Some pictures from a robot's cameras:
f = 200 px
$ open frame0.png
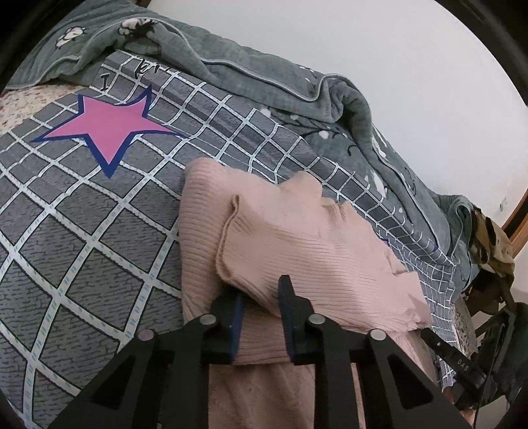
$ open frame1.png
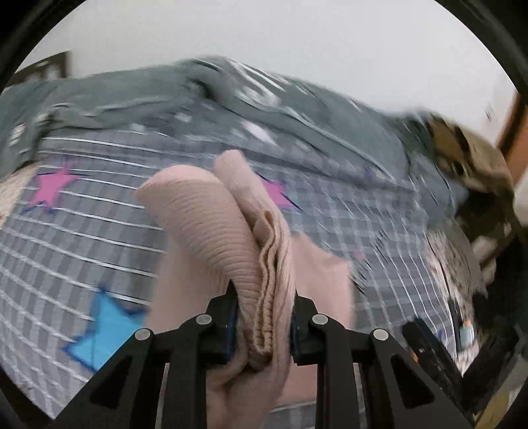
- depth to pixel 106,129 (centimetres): 31.0
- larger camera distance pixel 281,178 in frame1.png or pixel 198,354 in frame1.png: pixel 281,178 in frame1.png
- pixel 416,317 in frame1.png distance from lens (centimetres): 24.8
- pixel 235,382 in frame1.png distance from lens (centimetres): 8.3
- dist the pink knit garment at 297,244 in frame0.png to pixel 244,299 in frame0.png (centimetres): 7.3
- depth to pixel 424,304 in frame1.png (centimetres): 27.3
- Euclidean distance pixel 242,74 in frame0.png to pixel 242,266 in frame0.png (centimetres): 31.3
